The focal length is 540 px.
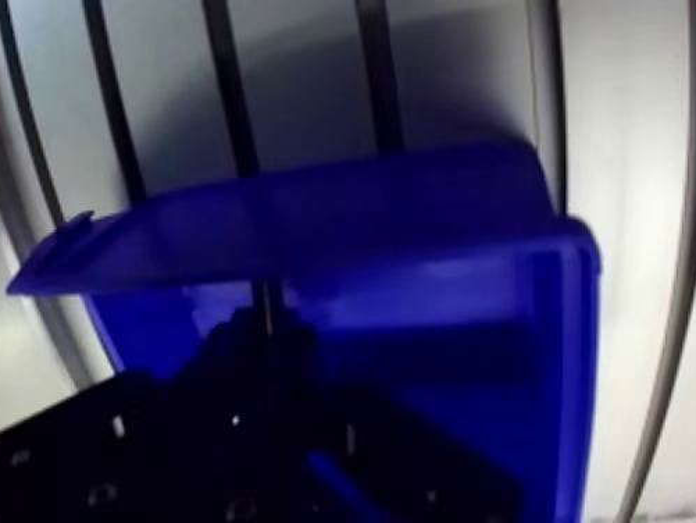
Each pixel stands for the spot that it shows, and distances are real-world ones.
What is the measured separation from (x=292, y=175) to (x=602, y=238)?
0.102m

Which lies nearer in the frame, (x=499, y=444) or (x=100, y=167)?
(x=499, y=444)

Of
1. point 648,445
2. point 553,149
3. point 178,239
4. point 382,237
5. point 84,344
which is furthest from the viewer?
point 84,344

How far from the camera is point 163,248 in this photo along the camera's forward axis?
0.127m

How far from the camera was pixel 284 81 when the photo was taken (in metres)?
0.161

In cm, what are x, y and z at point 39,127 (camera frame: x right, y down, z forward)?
(-12.8, -5.6, 19.0)

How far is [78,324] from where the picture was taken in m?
0.239

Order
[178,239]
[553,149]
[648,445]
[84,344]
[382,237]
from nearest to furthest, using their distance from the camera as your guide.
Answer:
[382,237], [178,239], [553,149], [648,445], [84,344]

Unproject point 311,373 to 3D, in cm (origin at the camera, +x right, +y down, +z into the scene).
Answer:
(-1.0, 3.0, 14.1)

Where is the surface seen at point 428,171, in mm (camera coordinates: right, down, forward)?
(21, -23, 137)

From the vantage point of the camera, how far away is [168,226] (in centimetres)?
14.6

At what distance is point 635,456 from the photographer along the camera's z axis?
19.7 cm

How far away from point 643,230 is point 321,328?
0.120 meters

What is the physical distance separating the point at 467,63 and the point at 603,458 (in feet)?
0.563

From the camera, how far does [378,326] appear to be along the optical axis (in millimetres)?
191

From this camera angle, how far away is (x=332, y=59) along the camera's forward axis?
154mm

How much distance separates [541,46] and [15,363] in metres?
0.295

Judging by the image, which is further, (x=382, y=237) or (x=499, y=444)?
(x=499, y=444)

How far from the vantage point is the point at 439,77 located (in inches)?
5.89

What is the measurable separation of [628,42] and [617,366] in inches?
4.58

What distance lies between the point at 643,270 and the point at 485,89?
0.266 feet

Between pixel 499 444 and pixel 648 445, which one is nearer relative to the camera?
pixel 499 444

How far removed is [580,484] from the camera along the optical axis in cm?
11.4
